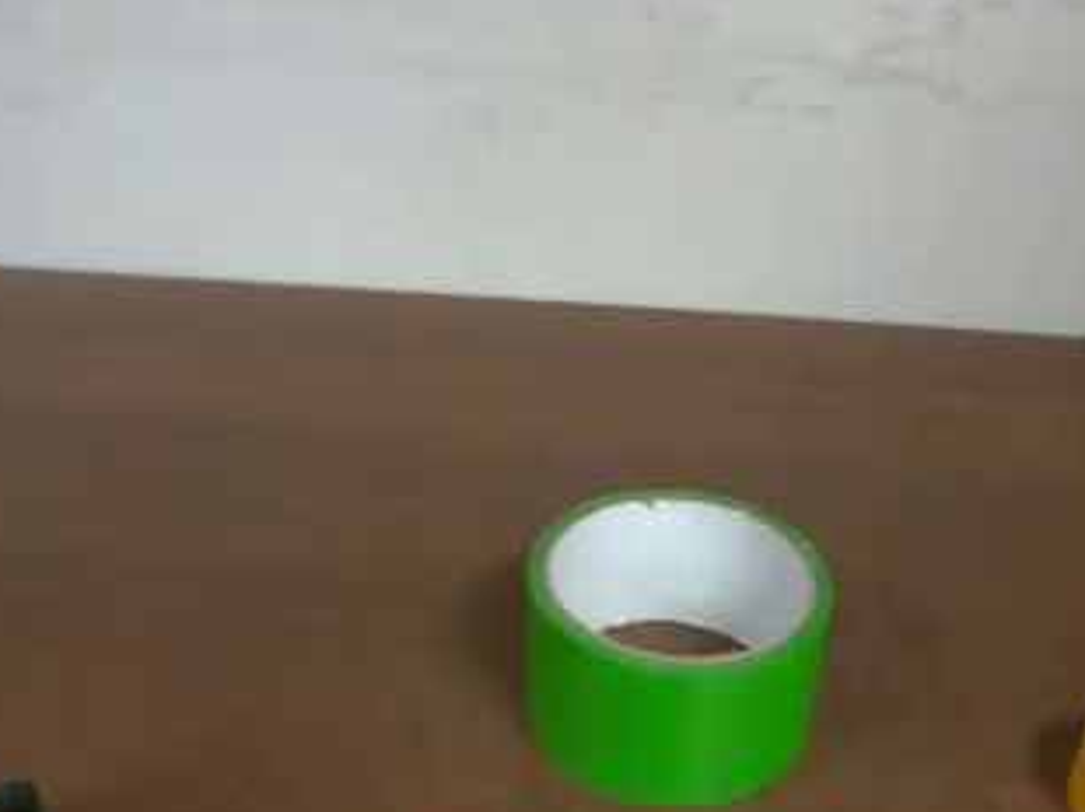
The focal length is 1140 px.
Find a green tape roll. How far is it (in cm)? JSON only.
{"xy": [670, 726], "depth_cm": 30.3}
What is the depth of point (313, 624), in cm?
38.1
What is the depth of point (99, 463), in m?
0.46
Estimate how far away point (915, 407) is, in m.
0.55
